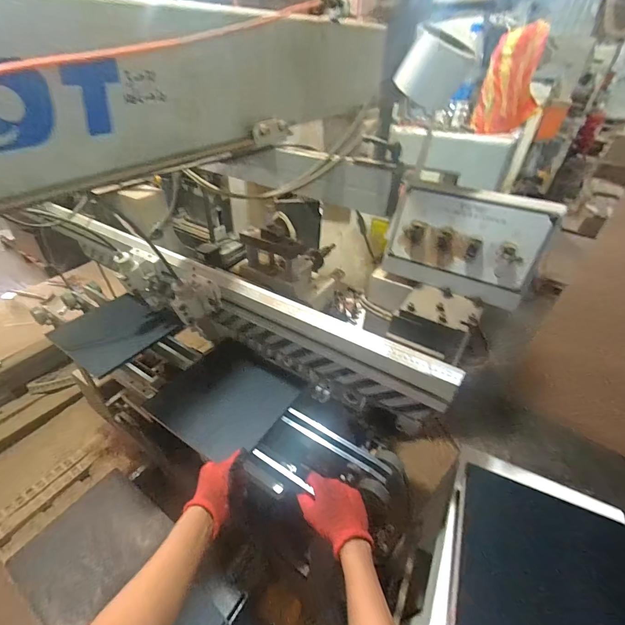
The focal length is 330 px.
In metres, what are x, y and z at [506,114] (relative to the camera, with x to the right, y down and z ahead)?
(0.487, -0.496, 0.898)

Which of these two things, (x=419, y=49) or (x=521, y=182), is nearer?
(x=419, y=49)

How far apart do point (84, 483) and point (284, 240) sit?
1.38 meters

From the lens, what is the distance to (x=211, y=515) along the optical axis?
18.91 inches

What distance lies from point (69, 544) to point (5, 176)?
115.7 centimetres

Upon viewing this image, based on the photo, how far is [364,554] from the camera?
0.47 metres

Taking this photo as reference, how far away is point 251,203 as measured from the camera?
1493 mm

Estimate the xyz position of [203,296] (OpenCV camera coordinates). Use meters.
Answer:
(-0.245, -0.033, 0.730)

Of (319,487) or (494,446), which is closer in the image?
(319,487)

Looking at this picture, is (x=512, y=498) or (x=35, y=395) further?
(x=35, y=395)

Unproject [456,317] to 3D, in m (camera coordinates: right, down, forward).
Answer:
(0.227, 0.010, 0.541)

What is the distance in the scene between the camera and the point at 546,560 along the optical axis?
53.2 cm

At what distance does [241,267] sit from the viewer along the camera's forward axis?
1.05m

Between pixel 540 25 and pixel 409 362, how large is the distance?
0.82m

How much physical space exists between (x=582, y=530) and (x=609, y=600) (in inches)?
3.57

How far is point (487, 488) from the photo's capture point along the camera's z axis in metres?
0.61

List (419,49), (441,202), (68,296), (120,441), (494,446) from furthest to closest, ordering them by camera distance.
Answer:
(494,446) → (120,441) → (68,296) → (441,202) → (419,49)

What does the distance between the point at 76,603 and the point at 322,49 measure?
5.292 ft

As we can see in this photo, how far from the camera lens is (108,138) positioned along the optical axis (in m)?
0.47

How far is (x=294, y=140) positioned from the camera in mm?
1135

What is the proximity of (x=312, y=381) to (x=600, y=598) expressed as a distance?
0.58 metres

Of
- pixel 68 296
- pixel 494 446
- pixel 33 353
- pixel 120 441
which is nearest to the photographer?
pixel 68 296

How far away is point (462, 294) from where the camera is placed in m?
0.58
